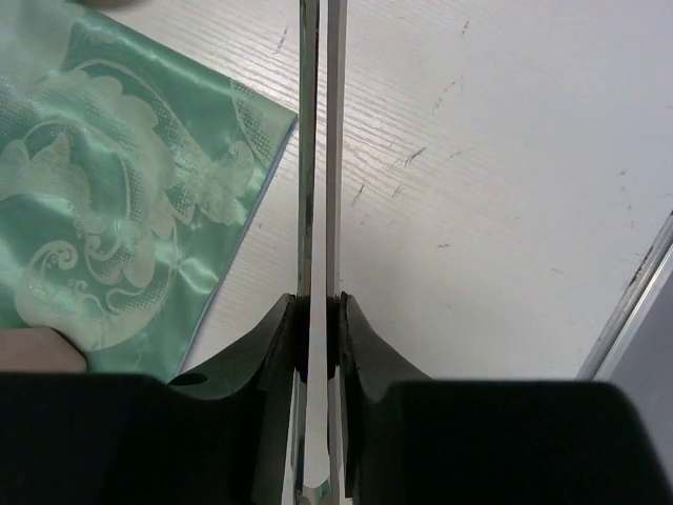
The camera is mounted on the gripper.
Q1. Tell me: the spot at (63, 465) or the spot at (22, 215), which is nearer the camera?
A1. spot at (63, 465)

